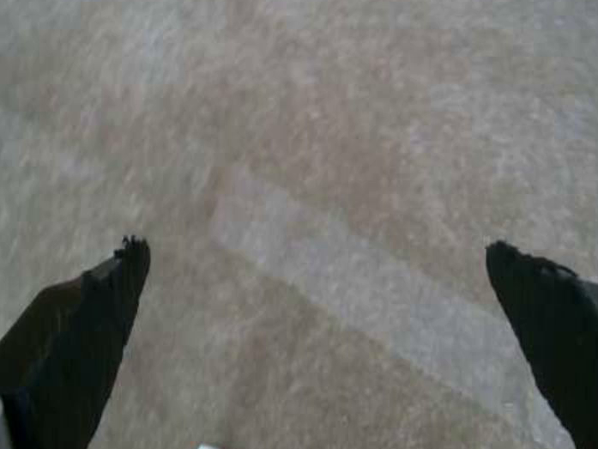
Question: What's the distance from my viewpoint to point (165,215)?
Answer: roughly 28.8 cm

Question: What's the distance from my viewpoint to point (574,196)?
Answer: roughly 33.0 cm

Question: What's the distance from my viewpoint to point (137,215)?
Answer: roughly 28.6 cm

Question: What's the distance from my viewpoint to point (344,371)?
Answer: roughly 26.1 cm

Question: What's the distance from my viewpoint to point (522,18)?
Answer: roughly 39.9 cm

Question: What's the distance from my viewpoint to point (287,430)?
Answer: roughly 24.5 cm

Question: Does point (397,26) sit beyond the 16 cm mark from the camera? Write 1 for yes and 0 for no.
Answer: 1

